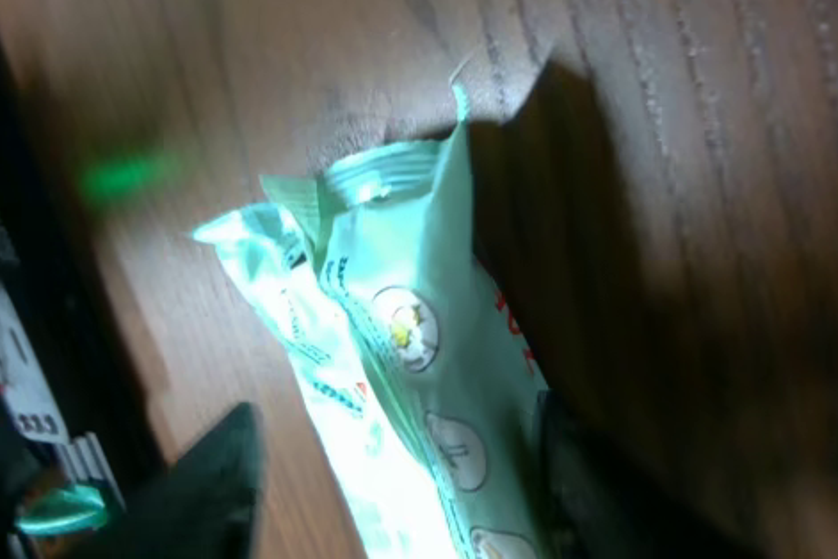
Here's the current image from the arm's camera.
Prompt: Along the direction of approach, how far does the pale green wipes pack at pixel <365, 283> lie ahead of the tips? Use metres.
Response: 0.010 metres

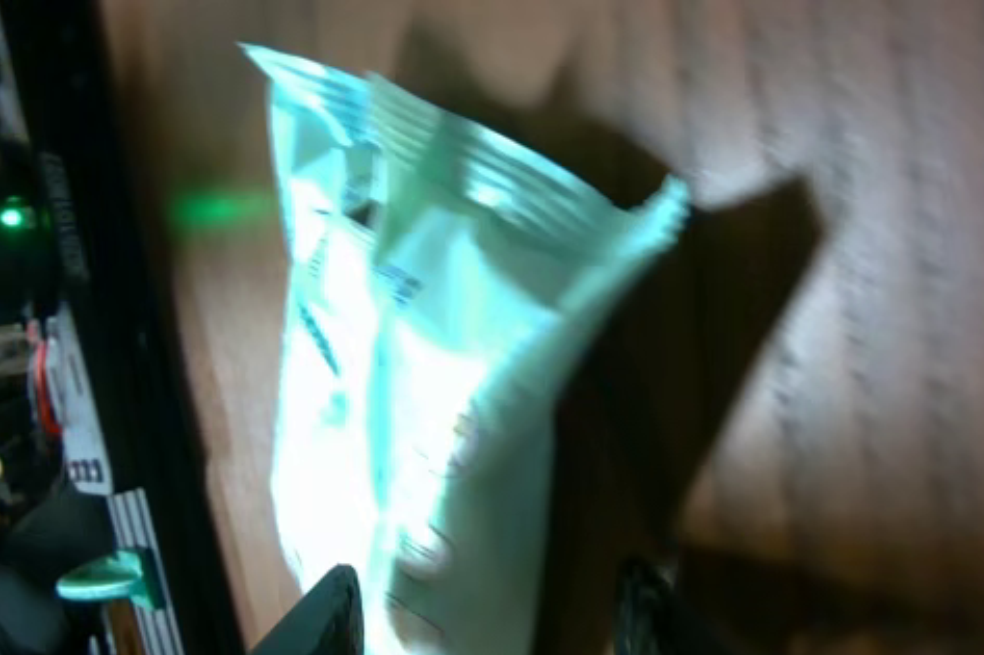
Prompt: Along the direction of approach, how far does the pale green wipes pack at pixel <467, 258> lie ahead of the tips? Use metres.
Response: 0.011 metres

